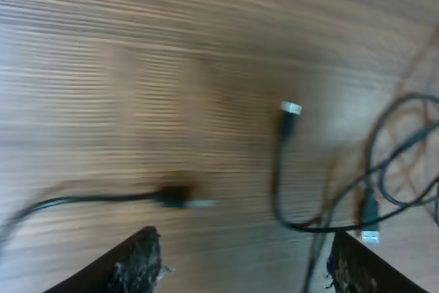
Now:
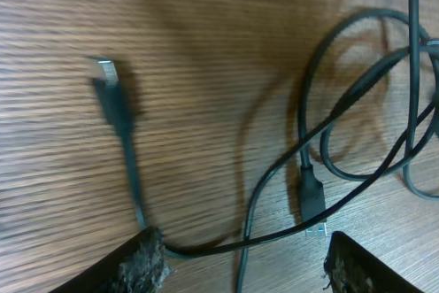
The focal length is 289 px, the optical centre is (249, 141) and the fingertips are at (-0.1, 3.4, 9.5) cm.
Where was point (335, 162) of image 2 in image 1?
[387, 189]
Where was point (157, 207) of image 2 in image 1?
[282, 199]
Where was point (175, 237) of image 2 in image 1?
[287, 220]
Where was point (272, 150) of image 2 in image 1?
[348, 176]
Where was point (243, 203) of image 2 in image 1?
[326, 208]
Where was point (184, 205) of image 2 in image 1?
[295, 201]
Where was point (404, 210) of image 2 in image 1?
[435, 242]
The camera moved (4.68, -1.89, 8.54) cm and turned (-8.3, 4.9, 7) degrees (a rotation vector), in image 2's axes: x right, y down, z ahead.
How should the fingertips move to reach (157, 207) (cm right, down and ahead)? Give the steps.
Match in image 1: (282, 199)
Lens distortion: small
Without the rotation = (282, 199) rotated by (8.3, -4.9, -7) degrees = (261, 153)
Shift in x = 261 − 157 = 104 px
Pixels from centre = 261 − 249 = 12 px
Depth = (focal length × move right − pixels from centre × move ahead) / shift = (289 × 4.68 − 12 × 8.54) / 104 = (1352.52 − 102.48) / 104 = 1250.04 / 104 = 12.0 cm
Right of the camera = (x − centre x) × depth / focal length = (157 − 249) × 12.0 / 289 = -3.8 cm
Down from the camera = (y − centre y) × depth / focal length = (207 − 141) × 12.0 / 289 = 2.7 cm
From the fingertips = (right, down, depth) − fingertips = (-3.8, 2.7, 12.0) − (-0.1, 3.4, 9.5) = (-3.7, -0.7, 2.5) cm
Between the fingers? no
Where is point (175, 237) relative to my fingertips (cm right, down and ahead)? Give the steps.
Match in image 1: (287, 220)
Lens distortion: small
Without the rotation = (287, 220) rotated by (8.3, -4.9, -7) degrees = (268, 173)
Shift in x = 268 − 175 = 93 px
Pixels from centre = 268 − 249 = 19 px
Depth = (focal length × move right − pixels from centre × move ahead) / shift = (289 × 4.68 − 19 × 8.54) / 93 = (1352.52 − 162.26) / 93 = 1190.26 / 93 = 12.8 cm
Right of the camera = (x − centre x) × depth / focal length = (175 − 249) × 12.8 / 289 = -3.3 cm
Down from the camera = (y − centre y) × depth / focal length = (237 − 141) × 12.8 / 289 = 4.3 cm
From the fingertips = (right, down, depth) − fingertips = (-3.3, 4.3, 12.8) − (-0.1, 3.4, 9.5) = (-3.2, 0.9, 3.3) cm
Between the fingers? no
